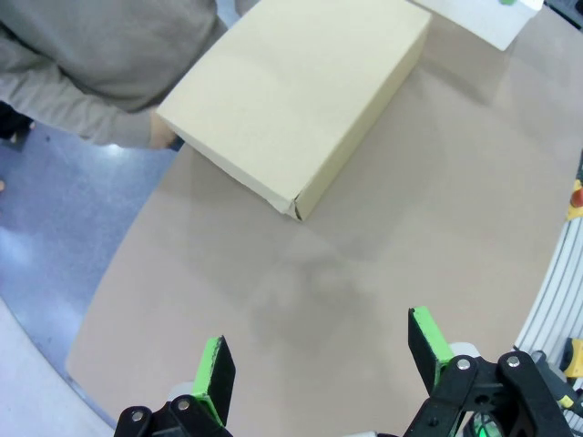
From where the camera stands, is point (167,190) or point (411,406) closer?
point (411,406)

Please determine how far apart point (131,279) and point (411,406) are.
46.0 cm

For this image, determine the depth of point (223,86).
36.7 cm

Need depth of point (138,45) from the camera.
41.6 cm

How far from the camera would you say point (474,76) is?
47.4 cm

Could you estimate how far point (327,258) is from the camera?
44.9 cm

